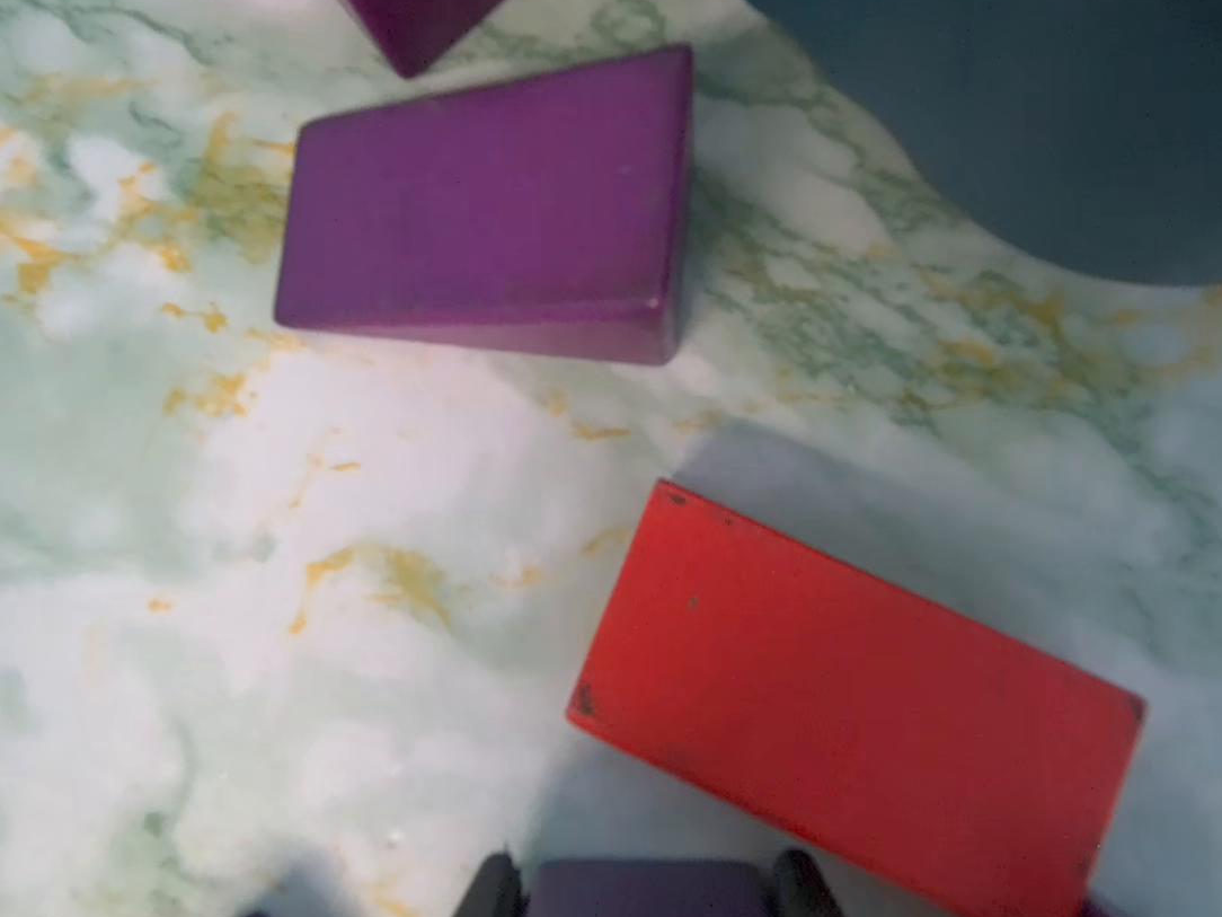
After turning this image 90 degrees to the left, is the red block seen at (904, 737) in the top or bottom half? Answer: Top.
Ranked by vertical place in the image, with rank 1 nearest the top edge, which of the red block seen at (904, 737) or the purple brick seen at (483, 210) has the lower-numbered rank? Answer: The purple brick.
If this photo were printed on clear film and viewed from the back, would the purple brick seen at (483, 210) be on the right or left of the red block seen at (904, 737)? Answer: Right.
